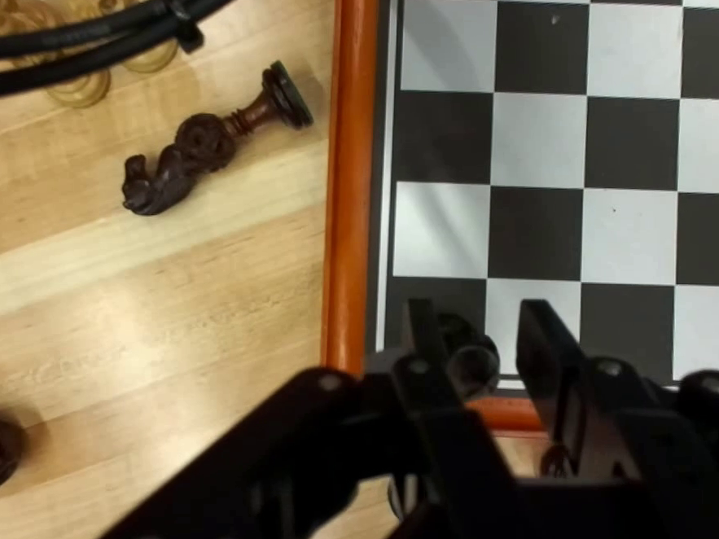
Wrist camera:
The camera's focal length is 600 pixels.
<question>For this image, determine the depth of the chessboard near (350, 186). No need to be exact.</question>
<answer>The depth is 26 centimetres.</answer>
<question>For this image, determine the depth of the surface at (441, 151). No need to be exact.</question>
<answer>The depth is 25 centimetres.</answer>
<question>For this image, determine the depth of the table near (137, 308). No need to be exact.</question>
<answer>The depth is 28 centimetres.</answer>
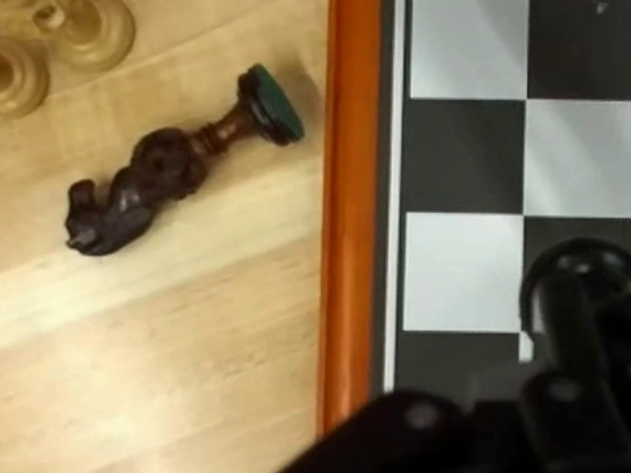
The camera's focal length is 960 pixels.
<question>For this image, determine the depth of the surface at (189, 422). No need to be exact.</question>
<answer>The depth is 36 centimetres.</answer>
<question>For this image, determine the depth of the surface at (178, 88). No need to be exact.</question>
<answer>The depth is 36 centimetres.</answer>
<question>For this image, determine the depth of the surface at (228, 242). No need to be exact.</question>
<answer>The depth is 36 centimetres.</answer>
